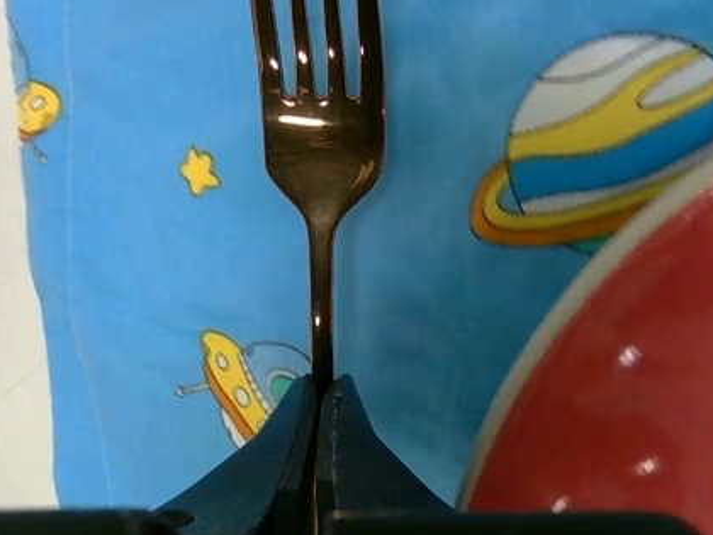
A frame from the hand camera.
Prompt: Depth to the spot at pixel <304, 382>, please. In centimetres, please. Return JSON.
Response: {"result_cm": 13.6}

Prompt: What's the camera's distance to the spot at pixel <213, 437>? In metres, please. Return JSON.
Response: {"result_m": 0.191}

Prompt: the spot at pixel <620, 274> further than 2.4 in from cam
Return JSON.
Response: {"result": true}

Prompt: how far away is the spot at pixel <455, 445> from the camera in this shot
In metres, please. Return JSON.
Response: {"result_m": 0.146}

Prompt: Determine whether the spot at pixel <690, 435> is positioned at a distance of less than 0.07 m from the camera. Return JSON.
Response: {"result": false}

